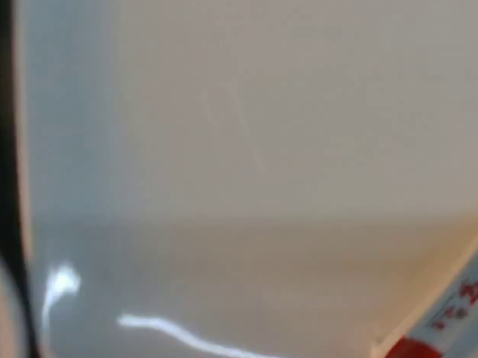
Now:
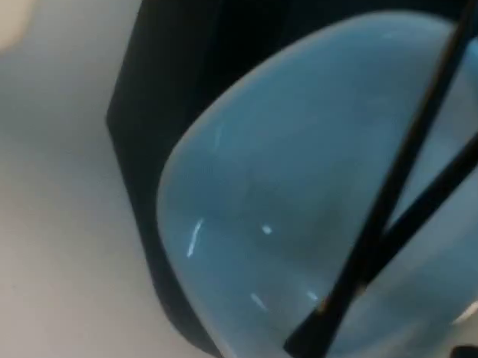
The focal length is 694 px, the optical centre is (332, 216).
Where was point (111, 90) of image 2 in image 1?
out of view
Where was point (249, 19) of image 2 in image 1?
out of view
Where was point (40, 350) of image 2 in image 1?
out of view
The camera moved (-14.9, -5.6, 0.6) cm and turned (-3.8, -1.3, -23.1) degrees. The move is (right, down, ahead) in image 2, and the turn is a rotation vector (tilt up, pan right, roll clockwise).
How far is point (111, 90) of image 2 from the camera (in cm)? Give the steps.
Same point in image 1: out of view, so can't triangulate
Estimated depth ~ 26.9 cm
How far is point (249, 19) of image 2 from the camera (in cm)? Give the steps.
Same point in image 1: out of view, so can't triangulate
Estimated depth ~ 24.9 cm
